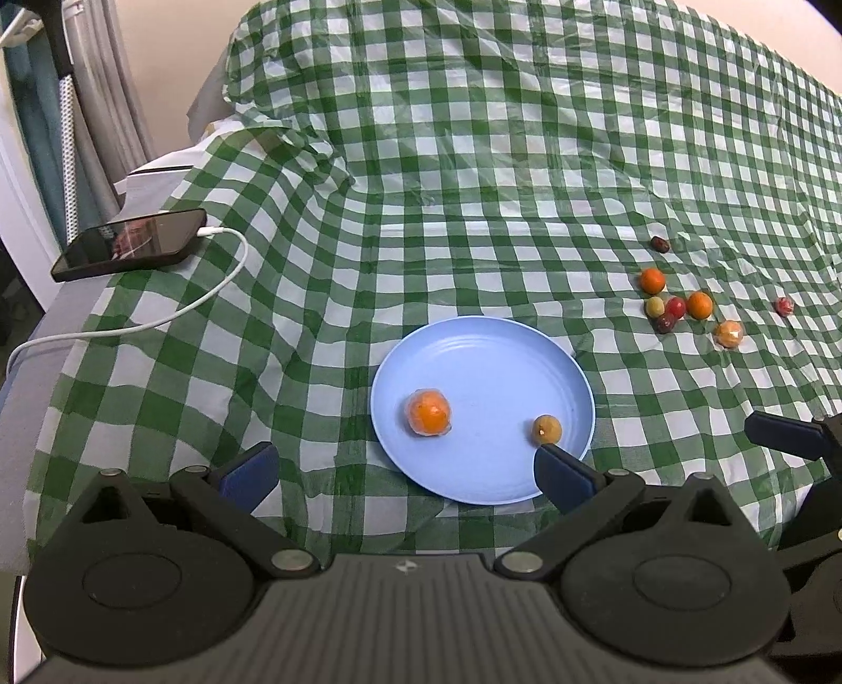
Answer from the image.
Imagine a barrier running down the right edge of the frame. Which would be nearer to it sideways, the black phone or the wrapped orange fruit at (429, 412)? the wrapped orange fruit
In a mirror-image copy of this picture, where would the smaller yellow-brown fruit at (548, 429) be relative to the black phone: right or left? left
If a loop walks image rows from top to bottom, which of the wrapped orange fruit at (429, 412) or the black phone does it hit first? the black phone
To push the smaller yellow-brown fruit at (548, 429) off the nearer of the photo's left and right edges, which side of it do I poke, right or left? left
